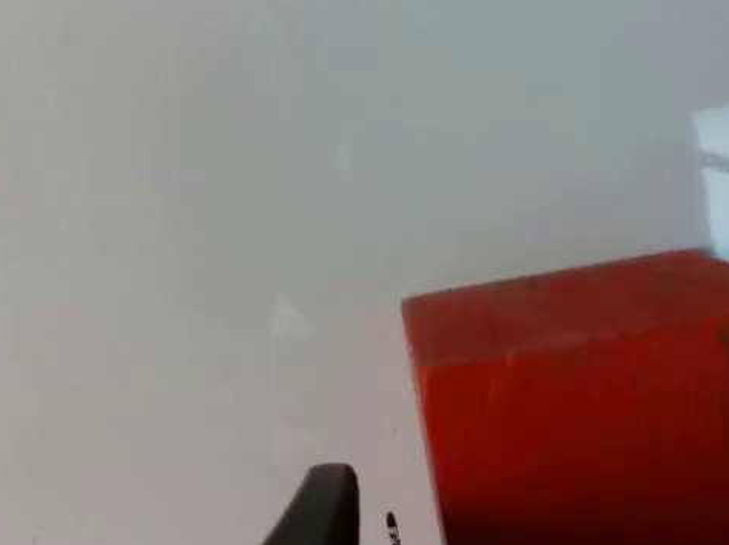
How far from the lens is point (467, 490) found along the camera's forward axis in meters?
0.11

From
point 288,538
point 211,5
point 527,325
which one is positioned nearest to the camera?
point 288,538

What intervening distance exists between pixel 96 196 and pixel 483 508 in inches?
3.45

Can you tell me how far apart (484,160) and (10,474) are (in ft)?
0.32

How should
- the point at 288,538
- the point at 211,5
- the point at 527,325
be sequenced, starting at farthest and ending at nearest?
1. the point at 211,5
2. the point at 527,325
3. the point at 288,538

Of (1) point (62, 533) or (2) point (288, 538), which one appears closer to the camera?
(2) point (288, 538)

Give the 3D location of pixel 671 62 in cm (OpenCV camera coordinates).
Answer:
(5.2, -3.6, 15.9)

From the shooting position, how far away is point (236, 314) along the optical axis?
163mm

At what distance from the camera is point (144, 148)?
160 millimetres

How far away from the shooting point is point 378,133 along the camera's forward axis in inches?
6.31

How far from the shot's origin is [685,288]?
0.423 ft

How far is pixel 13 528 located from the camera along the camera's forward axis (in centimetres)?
16.7

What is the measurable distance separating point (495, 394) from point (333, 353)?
0.06 m

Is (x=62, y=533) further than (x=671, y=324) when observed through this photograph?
Yes

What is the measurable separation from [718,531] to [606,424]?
0.061ft

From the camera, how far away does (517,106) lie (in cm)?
16.0

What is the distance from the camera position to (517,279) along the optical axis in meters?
0.16

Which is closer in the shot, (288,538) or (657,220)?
(288,538)

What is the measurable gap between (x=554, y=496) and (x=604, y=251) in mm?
63

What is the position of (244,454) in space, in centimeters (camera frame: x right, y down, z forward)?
(-2.1, 3.2, 16.6)

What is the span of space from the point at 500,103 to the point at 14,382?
9.5cm

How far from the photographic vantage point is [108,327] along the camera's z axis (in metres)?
0.16

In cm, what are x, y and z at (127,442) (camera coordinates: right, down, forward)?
(-4.1, 2.9, 16.6)
